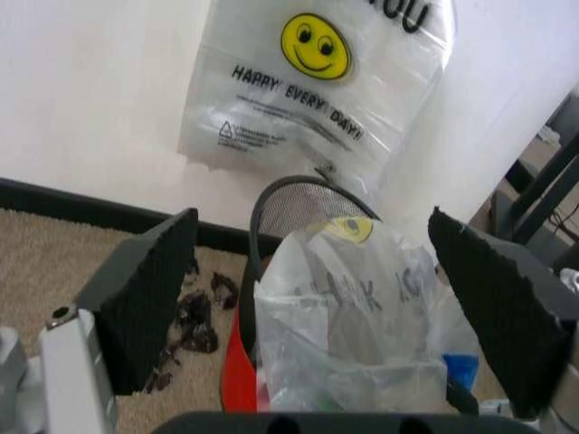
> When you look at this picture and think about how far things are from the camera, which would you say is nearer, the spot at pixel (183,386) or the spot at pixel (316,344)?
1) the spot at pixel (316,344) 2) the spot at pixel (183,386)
1
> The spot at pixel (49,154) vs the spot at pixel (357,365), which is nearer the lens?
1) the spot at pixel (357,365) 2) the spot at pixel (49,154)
1
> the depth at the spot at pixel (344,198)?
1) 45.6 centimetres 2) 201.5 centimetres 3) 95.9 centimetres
1
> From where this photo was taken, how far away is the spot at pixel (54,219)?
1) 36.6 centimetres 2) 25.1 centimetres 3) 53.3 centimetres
3
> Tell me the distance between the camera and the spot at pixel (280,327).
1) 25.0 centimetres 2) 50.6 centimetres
1
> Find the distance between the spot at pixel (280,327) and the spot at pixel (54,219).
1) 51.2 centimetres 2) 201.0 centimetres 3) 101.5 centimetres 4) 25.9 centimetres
1
